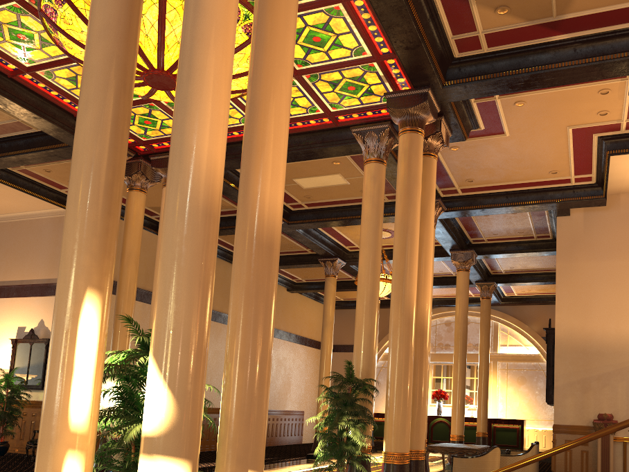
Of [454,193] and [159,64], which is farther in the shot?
[454,193]

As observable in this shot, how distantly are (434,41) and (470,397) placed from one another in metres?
18.5

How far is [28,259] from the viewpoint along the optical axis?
16.5 metres

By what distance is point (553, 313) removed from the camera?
23.2 m

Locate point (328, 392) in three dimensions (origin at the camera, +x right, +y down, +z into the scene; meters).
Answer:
(0.22, 2.24, 8.44)

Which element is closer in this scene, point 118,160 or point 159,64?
point 118,160

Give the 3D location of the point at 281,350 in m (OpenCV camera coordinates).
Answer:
(-1.20, 4.33, 22.67)

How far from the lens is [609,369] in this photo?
470 inches

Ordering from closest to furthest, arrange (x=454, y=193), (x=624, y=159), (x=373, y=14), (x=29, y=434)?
1. (x=373, y=14)
2. (x=624, y=159)
3. (x=454, y=193)
4. (x=29, y=434)

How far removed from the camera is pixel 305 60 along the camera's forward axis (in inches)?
347

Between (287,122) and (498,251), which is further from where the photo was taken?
(498,251)

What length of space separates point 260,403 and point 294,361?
1965cm

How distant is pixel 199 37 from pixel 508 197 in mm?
10080

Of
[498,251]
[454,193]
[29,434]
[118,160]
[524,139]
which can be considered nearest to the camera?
[118,160]

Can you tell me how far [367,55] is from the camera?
8.58 m

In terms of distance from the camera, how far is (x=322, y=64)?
8.87 metres

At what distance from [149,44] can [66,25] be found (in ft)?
3.47

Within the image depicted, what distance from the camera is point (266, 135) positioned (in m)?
4.77

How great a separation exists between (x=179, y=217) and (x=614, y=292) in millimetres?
11236

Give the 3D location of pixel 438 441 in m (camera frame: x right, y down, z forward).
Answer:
(4.59, 7.35, 20.73)

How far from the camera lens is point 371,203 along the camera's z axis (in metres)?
9.59

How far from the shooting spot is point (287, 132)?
491cm

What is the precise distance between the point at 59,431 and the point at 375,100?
7.23 m
